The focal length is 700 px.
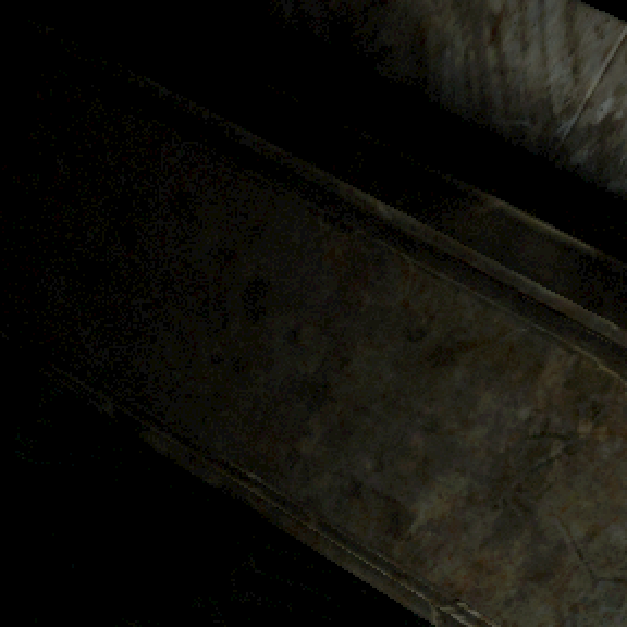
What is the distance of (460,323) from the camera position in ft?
3.60

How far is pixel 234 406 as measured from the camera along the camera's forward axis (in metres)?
1.25

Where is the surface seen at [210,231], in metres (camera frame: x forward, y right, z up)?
(1.21, -0.17, 0.12)

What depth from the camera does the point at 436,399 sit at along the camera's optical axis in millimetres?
1124

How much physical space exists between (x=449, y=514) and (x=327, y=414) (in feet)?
0.88

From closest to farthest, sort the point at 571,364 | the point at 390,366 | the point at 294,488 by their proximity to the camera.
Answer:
the point at 571,364, the point at 390,366, the point at 294,488

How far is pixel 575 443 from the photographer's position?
1062 mm

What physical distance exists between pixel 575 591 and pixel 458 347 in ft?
1.47

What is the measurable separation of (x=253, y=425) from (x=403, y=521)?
1.04 ft

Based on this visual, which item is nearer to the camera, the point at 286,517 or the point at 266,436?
the point at 266,436

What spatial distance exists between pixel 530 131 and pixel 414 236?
0.23 metres

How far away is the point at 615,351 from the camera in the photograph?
1085 mm

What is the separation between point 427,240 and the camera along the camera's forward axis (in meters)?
1.17

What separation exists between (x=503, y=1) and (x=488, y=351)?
52cm

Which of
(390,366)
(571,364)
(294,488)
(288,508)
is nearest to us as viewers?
(571,364)

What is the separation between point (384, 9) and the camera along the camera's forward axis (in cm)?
121

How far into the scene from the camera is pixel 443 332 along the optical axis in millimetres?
1107

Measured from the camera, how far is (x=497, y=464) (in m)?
1.11

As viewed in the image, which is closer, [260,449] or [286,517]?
[260,449]

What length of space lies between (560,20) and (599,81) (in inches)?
4.1

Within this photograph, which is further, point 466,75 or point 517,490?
point 466,75

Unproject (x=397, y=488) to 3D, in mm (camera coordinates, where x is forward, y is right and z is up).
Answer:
(1166, 145, -307)

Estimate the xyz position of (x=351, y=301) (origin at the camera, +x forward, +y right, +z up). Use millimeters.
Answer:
(1148, 61, 8)
